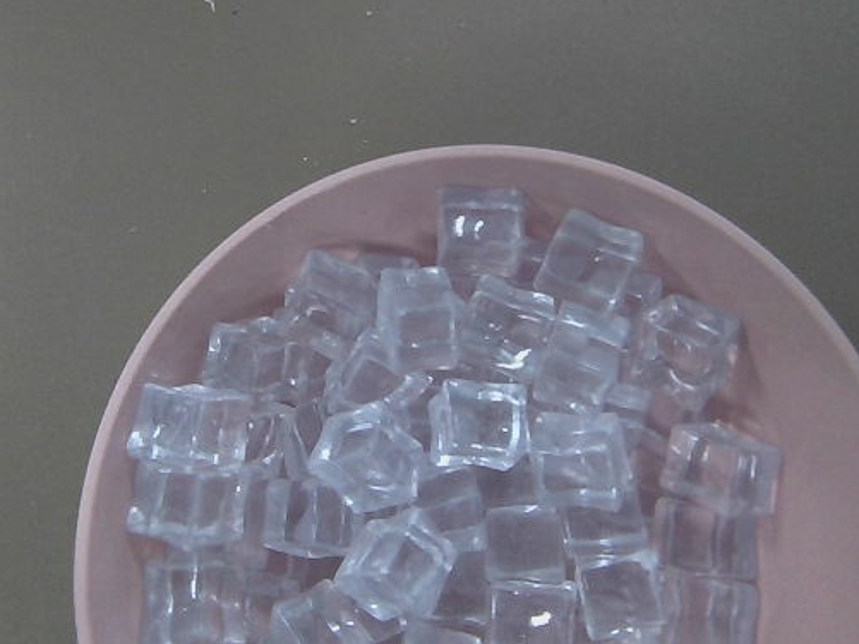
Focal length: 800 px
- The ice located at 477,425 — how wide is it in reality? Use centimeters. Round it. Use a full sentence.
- The true width of the ice located at 477,425 is 3 cm.
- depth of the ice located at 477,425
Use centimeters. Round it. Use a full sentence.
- The distance from the camera to the ice located at 477,425 is 23 cm.
